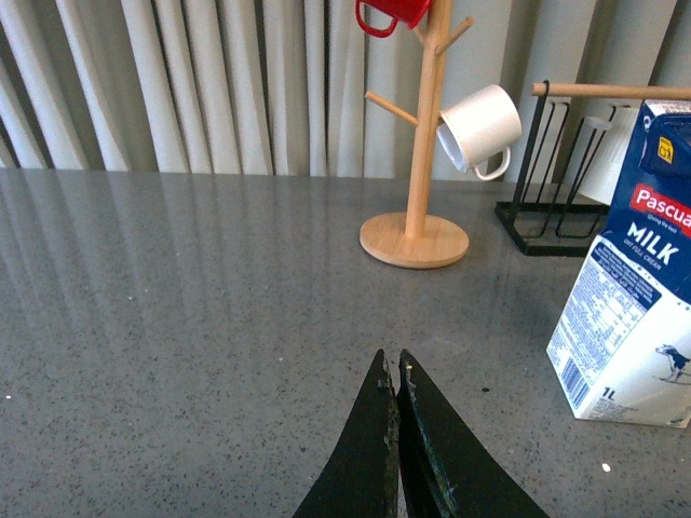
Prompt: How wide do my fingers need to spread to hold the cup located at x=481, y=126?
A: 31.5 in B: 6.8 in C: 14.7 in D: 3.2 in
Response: D

